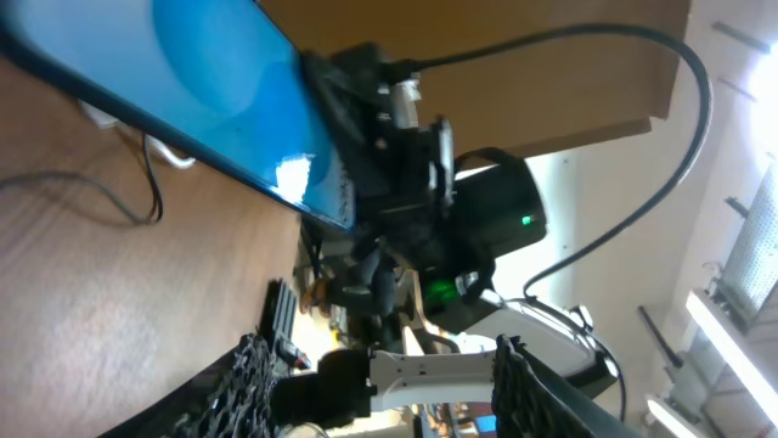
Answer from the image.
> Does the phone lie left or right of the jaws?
left
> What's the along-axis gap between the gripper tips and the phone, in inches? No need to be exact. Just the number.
2
